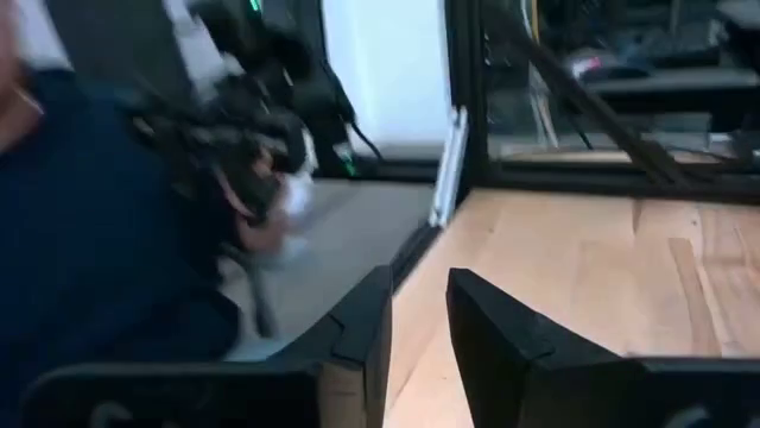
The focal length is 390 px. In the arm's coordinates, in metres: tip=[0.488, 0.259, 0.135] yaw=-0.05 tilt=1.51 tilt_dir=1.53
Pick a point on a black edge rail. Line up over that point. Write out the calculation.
Black edge rail: pixel (570, 178)
Spot straight below the gripper: below the picture
Gap right in the picture ≈ 0.197 m
Gap up in the picture ≈ 0.351 m
Picture right, in the arm's axes = (cos(yaw), sin(yaw)) = (cos(-0.05), sin(-0.05)) = (0.999, -0.050)
Picture up, in the arm's axes = (-sin(yaw), cos(yaw)) = (0.050, 0.999)
Move = gap right × picture right + gap up × picture up = 0.197 × (0.999, -0.050) + 0.351 × (0.050, 0.999) = (0.214, 0.341) m
Target = tip + move = (0.488, 0.259) + (0.214, 0.341) = (0.702, 0.600) m
Distance to move = √(0.214² + 0.341²) = 0.403 m
Lined up to begin with (within 0.02 m)? 0.403 ≥ 0.02, so no
